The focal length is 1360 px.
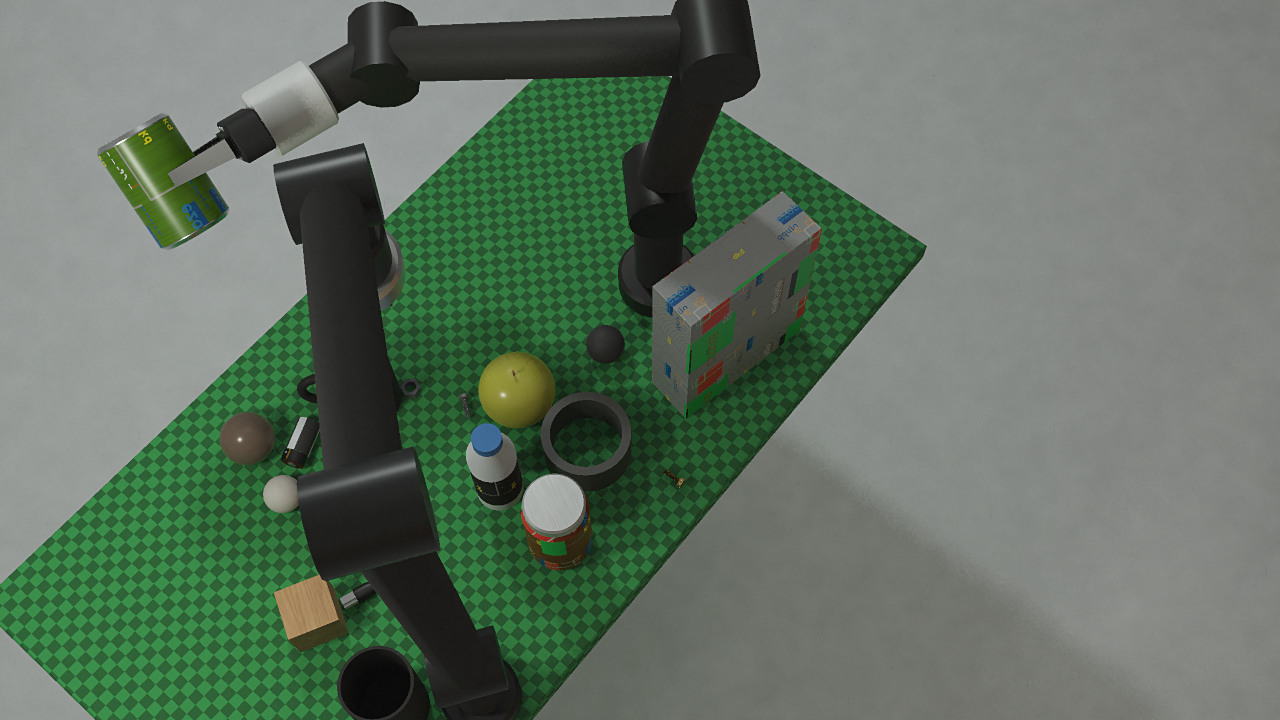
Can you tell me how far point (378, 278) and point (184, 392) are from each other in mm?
1337

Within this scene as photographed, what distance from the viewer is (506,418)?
1436 millimetres

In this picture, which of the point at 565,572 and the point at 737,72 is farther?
the point at 565,572

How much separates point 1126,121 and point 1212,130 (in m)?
0.16

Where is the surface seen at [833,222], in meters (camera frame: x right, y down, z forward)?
(0.226, -0.161, 1.596)

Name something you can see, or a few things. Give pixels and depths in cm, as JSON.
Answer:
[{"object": "battery", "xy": [300, 443], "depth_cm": 145.1}, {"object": "box", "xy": [732, 303], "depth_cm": 132.0}]

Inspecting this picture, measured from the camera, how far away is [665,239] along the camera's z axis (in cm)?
142.2

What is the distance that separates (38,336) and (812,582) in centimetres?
137.1

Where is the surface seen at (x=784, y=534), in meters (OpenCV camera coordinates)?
(0.230, 0.278, 2.174)

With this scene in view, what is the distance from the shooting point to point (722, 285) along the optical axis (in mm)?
1309

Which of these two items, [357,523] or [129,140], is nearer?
[357,523]

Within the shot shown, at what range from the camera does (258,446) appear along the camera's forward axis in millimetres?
1429

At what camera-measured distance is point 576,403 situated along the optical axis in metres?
1.45

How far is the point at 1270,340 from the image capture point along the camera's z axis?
2319 millimetres

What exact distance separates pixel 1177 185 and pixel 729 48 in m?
1.59

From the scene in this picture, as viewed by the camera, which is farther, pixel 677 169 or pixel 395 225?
pixel 395 225

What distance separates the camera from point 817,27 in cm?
261.8

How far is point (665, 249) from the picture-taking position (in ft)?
4.72
